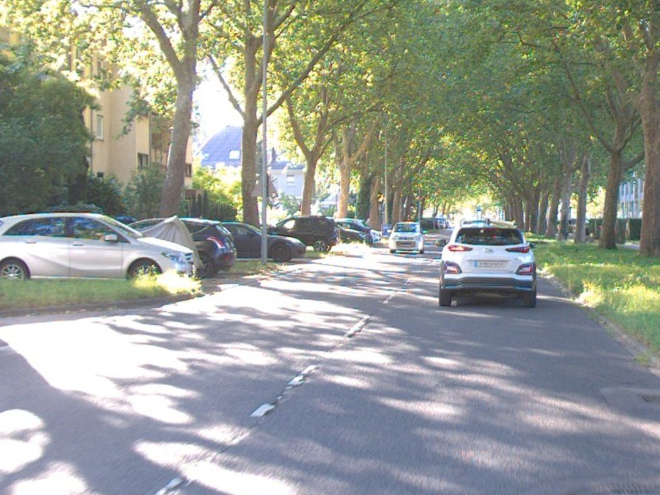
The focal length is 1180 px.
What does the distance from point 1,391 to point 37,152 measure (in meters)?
22.4

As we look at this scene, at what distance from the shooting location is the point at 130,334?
646 inches

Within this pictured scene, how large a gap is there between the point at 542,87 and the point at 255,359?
2078 inches

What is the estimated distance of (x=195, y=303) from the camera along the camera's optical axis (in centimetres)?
2246

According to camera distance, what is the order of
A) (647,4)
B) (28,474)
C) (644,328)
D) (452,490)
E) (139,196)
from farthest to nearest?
(139,196) > (647,4) > (644,328) > (28,474) > (452,490)

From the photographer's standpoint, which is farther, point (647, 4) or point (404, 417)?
point (647, 4)

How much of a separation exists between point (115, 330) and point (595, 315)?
7.80 meters

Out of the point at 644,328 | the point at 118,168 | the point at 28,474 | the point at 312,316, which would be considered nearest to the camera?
the point at 28,474

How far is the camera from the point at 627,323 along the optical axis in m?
17.0

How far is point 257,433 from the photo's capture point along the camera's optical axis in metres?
8.88

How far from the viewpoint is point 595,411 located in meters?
10.2

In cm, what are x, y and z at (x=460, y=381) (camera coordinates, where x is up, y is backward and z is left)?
(-128, -1181, -130)

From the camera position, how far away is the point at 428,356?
13.9 m

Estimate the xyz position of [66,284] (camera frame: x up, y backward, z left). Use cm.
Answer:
(-66, -2351, 500)

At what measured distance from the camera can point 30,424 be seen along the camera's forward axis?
942 centimetres

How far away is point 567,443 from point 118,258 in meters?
18.1

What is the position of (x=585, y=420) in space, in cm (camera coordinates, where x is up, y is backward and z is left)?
(-137, -963, -212)

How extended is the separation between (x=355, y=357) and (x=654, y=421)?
16.3ft

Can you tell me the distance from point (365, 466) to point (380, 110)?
5898 cm

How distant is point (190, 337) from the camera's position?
16075mm

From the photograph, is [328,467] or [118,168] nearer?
[328,467]

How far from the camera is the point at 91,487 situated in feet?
23.8

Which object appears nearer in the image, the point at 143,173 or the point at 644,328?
the point at 644,328
